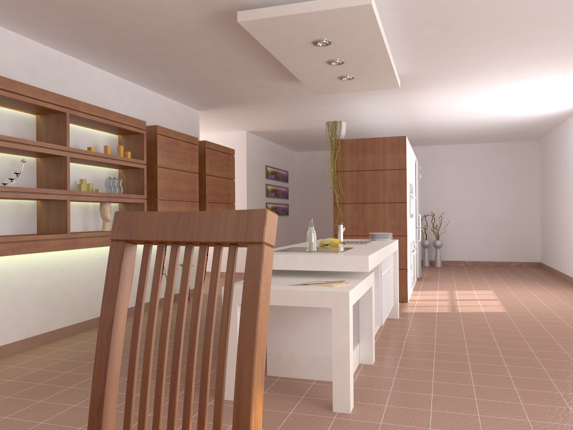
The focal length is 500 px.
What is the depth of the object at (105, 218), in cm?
454.6
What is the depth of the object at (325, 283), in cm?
294.1
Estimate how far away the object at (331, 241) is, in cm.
399.7
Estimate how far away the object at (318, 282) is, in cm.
293.1
